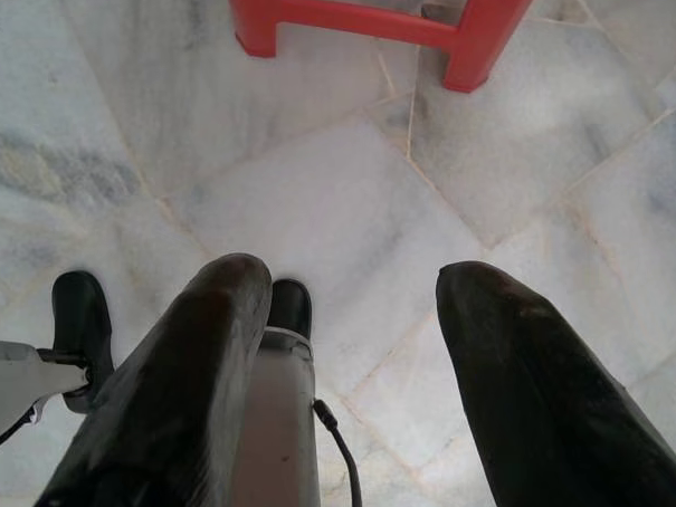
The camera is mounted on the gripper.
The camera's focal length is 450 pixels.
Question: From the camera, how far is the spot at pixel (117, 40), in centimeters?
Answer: 61.3 centimeters.

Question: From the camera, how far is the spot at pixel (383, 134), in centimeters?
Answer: 61.8 centimeters.

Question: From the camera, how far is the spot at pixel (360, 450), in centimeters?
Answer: 64.5 centimeters.

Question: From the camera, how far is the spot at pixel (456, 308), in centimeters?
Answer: 9.2 centimeters.

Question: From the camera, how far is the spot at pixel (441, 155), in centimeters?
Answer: 62.1 centimeters.

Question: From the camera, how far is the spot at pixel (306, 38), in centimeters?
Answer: 60.8 centimeters.

